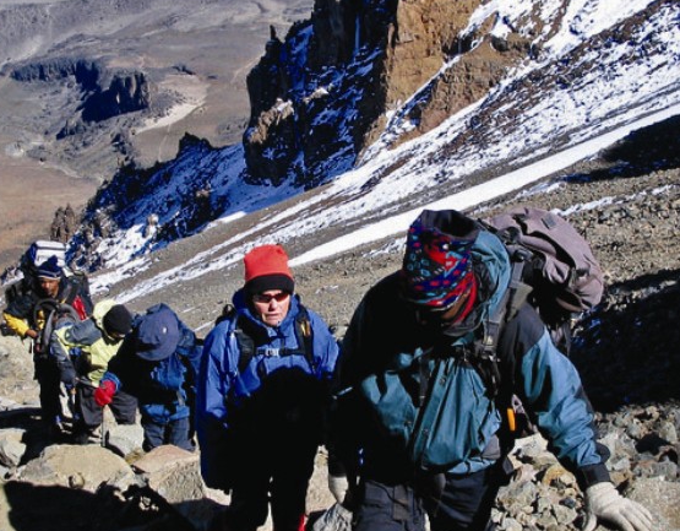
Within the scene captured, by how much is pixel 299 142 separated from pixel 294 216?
56.8 ft

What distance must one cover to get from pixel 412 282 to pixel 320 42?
58421 mm

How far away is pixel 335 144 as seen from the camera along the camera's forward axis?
175 feet

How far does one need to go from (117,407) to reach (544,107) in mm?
35599

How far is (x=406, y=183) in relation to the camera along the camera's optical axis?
39.4 meters

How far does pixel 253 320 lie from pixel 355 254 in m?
23.9

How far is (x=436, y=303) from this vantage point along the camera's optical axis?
3.33 metres

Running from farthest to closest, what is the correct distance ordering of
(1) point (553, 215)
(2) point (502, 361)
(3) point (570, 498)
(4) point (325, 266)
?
(4) point (325, 266) → (3) point (570, 498) → (1) point (553, 215) → (2) point (502, 361)

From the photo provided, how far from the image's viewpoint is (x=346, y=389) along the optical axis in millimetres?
3843

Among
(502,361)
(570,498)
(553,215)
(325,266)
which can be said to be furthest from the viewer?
(325,266)

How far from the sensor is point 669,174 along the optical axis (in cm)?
2009

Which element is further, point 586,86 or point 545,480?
point 586,86

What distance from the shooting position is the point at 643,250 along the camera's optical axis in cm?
1295

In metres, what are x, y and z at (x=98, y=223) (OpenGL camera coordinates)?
(-19.24, 3.32, -68.07)

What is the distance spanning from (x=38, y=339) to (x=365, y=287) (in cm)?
1395

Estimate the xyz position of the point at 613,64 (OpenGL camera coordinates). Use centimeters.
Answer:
(1247, 918, -3951)

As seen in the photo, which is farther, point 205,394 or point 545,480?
point 545,480

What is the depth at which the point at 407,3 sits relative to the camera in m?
48.2

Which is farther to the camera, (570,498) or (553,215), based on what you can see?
(570,498)

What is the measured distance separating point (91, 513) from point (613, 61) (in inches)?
1495

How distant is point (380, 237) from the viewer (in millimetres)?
30611

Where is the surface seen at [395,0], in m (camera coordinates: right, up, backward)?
(3.39, 16.28, -52.66)

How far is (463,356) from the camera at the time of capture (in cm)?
350
